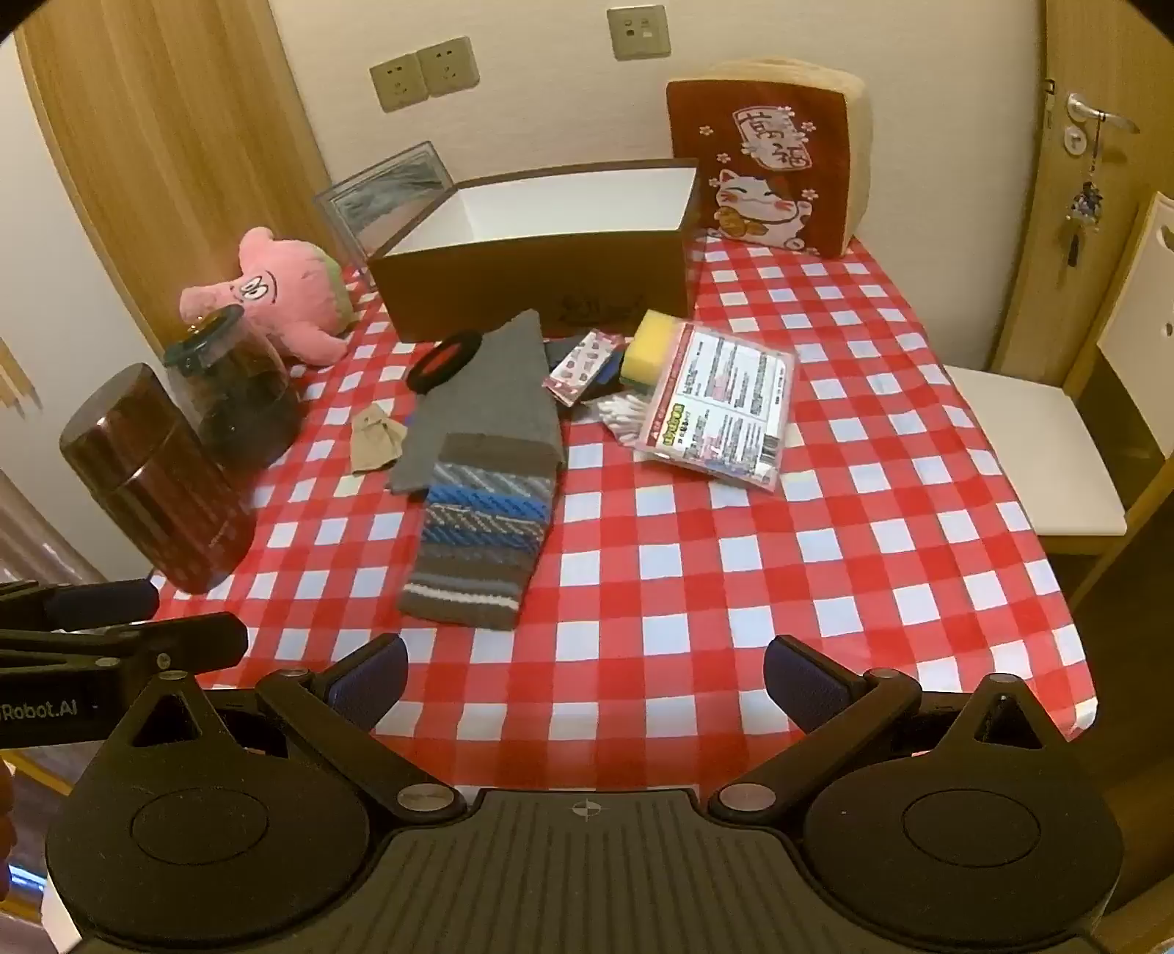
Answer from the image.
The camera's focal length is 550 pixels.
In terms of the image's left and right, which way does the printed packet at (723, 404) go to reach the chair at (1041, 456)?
Right
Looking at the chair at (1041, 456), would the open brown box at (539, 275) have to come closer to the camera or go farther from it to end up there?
Farther
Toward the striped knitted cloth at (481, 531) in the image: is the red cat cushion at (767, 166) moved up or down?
Down
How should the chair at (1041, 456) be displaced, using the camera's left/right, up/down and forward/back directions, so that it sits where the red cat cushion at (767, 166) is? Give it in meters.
0.610 m left / 0.318 m up / 0.197 m back
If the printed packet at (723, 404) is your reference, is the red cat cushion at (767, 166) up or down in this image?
Up
